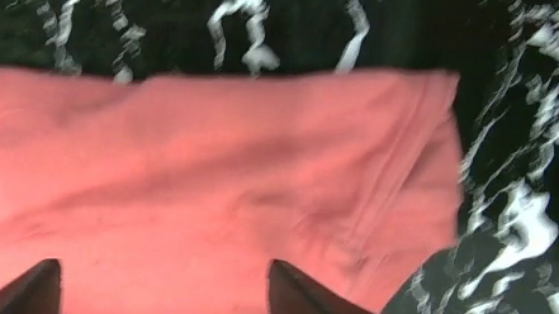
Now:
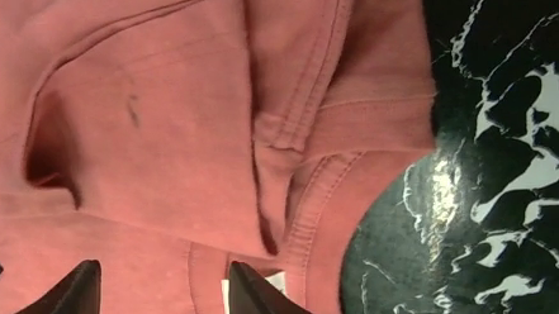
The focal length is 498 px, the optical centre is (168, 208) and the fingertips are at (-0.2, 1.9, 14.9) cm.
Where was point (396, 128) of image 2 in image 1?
[436, 230]
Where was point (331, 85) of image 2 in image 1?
[397, 195]
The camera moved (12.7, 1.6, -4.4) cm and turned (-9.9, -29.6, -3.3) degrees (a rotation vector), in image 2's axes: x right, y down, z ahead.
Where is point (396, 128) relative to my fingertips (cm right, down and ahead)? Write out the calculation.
Match in image 1: (436, 230)
Lens distortion: small
Without the rotation = (436, 230) rotated by (9.9, 29.6, 3.3) degrees = (965, 164)
Parallax in x = 965 - 396 = 569 px
Pixels from centre = 965 - 168 = 797 px
Depth = (focal length × move right - pixels from centre × move ahead) / parallax = (498 × 12.7 - 797 × (-4.4)) / 569 = (6324.6 - (-3506.8)) / 569 = 9831.4 / 569 = 17.3 cm
Right of the camera = (x - centre x) × depth / focal length = (396 - 168) × 17.3 / 498 = 7.9 cm
Down from the camera = (y - centre y) × depth / focal length = (128 - 208) × 17.3 / 498 = -2.8 cm
From the fingertips = (right, down, depth) - fingertips = (7.9, -2.8, 17.3) - (-0.2, 1.9, 14.9) = (8.1, -4.7, 2.4) cm
Between the fingers? no
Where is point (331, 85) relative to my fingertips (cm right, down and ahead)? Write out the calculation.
Match in image 1: (397, 195)
Lens distortion: small
Without the rotation = (397, 195) rotated by (9.9, 29.6, 3.3) degrees = (879, 105)
Parallax in x = 879 - 331 = 548 px
Pixels from centre = 879 - 168 = 711 px
Depth = (focal length × move right - pixels from centre × move ahead) / parallax = (498 × 12.7 - 711 × (-4.4)) / 548 = (6324.6 - (-3128.4)) / 548 = 9453 / 548 = 17.2 cm
Right of the camera = (x - centre x) × depth / focal length = (331 - 168) × 17.2 / 498 = 5.6 cm
Down from the camera = (y - centre y) × depth / focal length = (85 - 208) × 17.2 / 498 = -4.2 cm
From the fingertips = (right, down, depth) - fingertips = (5.6, -4.2, 17.2) - (-0.2, 1.9, 14.9) = (5.8, -6.1, 2.3) cm
Between the fingers? no
